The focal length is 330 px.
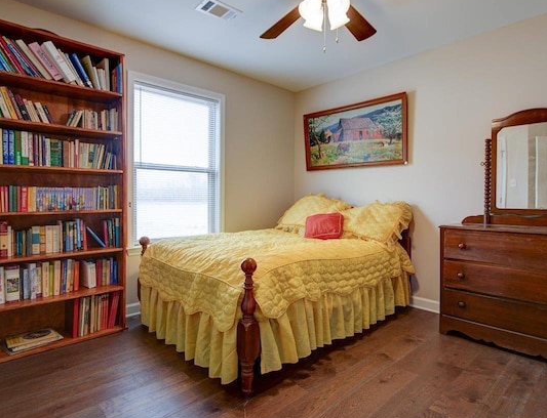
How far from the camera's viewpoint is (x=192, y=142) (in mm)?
3401

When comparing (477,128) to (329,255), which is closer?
(329,255)

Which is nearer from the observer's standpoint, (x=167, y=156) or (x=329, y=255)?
(x=329, y=255)

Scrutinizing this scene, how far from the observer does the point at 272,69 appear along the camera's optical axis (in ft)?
11.7

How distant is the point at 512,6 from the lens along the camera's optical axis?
2353 mm

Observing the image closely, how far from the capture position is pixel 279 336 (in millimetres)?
1957

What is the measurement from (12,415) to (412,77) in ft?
12.7

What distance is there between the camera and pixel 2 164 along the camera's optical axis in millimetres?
2177

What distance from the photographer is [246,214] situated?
3.87m

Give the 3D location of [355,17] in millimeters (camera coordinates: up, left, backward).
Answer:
(1205, -518, -2032)

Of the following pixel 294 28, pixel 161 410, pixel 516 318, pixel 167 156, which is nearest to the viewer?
pixel 161 410

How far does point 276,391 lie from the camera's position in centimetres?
182

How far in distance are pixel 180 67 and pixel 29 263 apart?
2.18 m

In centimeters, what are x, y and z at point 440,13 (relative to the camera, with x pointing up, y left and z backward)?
(150, -128, -246)

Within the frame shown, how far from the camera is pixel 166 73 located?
10.4 ft

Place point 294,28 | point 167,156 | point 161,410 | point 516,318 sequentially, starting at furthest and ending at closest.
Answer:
point 167,156
point 294,28
point 516,318
point 161,410

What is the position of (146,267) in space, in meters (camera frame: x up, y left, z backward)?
(-0.48, 1.03, -2.66)

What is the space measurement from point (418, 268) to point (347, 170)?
1.32 meters

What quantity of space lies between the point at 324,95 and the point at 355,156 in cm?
92

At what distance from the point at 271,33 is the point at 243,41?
2.54 ft

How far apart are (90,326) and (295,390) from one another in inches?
67.2

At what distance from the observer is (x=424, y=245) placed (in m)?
3.18
